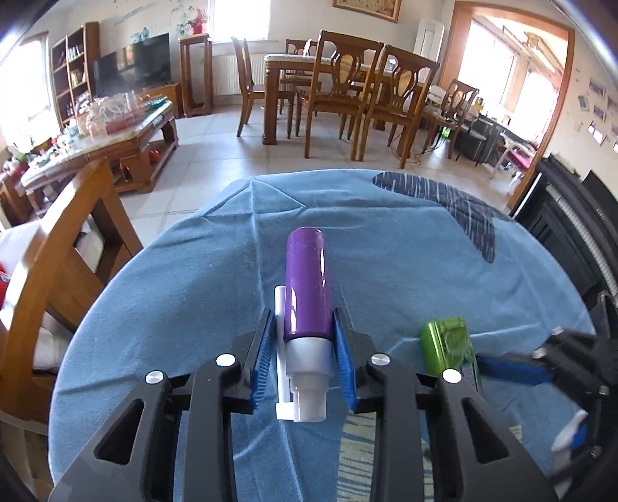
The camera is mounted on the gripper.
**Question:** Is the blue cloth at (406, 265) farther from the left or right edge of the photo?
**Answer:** left

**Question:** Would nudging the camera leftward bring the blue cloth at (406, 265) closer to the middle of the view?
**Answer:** no

